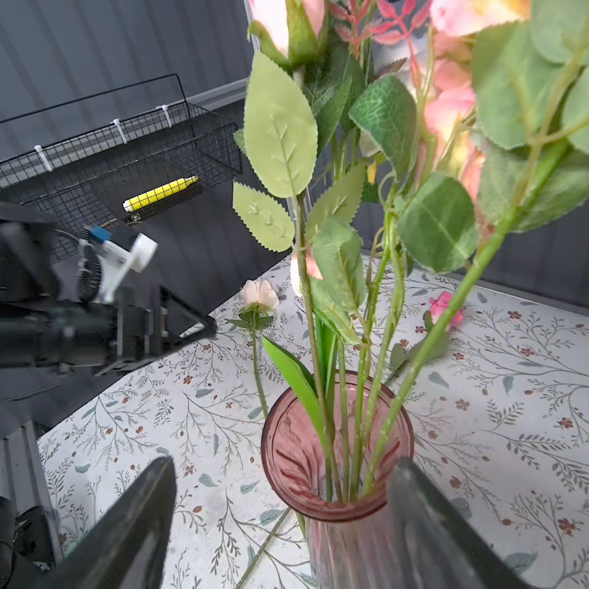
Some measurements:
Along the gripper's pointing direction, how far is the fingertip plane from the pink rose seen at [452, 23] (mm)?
102
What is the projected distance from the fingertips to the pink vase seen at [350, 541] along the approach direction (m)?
0.066
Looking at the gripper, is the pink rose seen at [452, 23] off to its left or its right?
right
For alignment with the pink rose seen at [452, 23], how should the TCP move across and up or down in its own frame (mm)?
right 71 / up 117
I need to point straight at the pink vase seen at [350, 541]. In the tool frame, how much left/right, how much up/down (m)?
right 0.048 / down 0.159
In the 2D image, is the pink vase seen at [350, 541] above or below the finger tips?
below
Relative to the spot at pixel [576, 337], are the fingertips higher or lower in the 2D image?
lower
